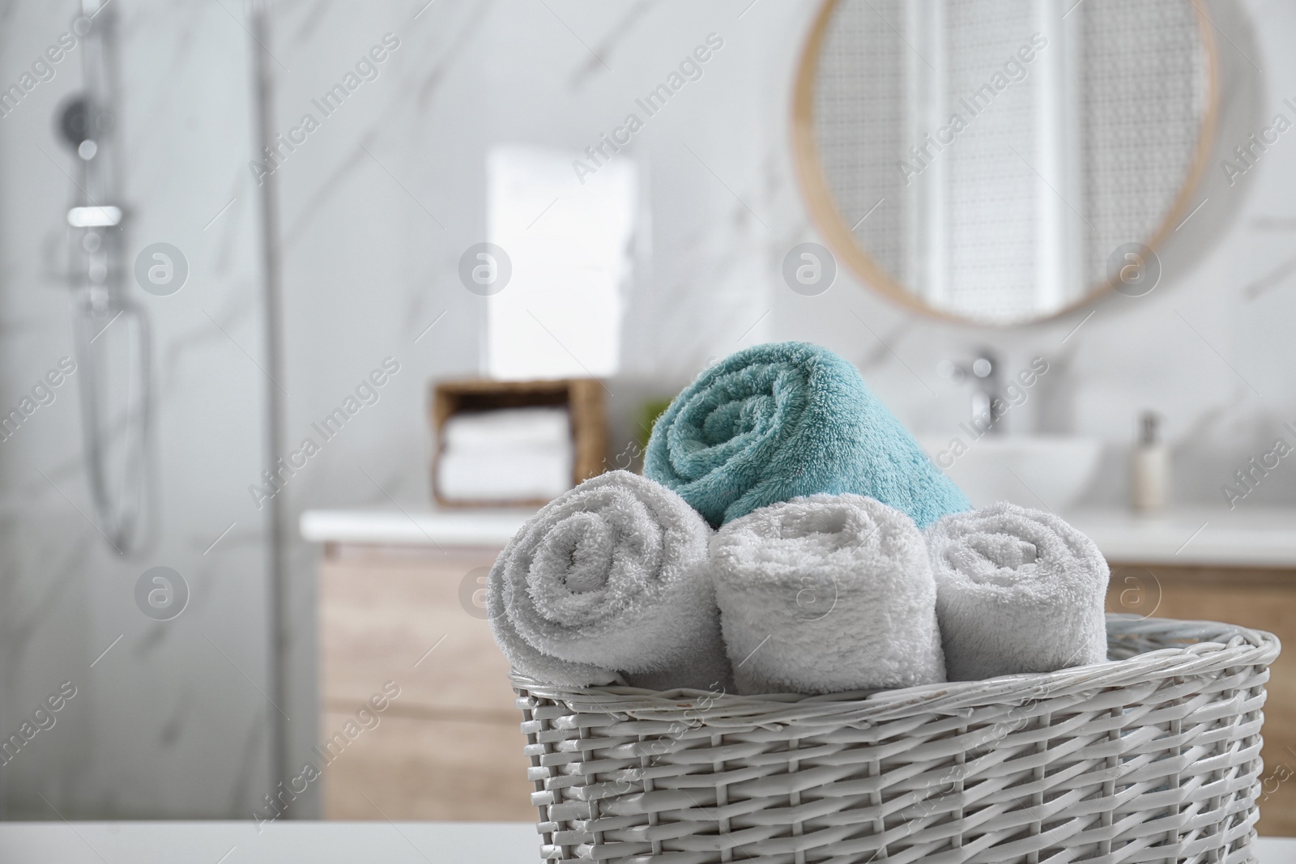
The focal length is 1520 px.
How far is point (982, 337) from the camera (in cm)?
228.7
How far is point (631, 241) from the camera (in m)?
2.466
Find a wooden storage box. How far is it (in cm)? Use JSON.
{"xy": [526, 397], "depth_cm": 238.1}
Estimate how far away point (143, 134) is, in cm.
243.5
